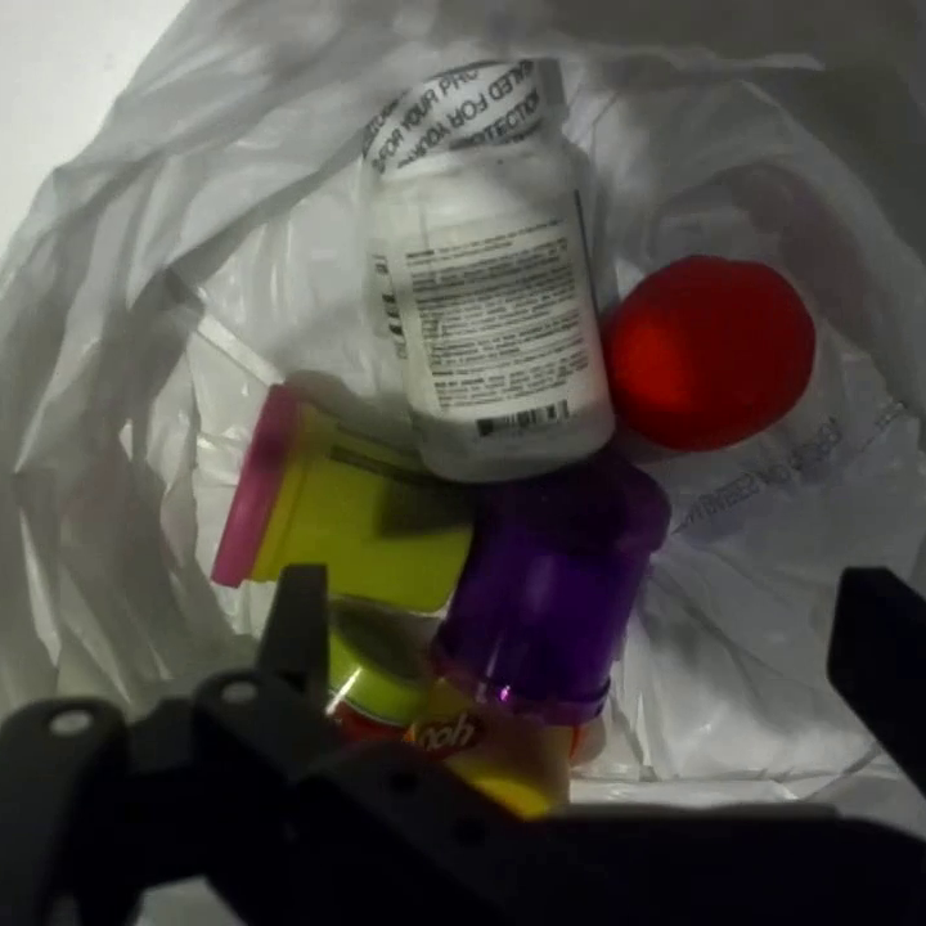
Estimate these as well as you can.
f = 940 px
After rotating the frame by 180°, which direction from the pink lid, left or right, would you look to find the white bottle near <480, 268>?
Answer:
left
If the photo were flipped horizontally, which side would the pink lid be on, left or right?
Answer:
right
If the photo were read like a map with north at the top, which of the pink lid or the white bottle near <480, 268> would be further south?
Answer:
the pink lid
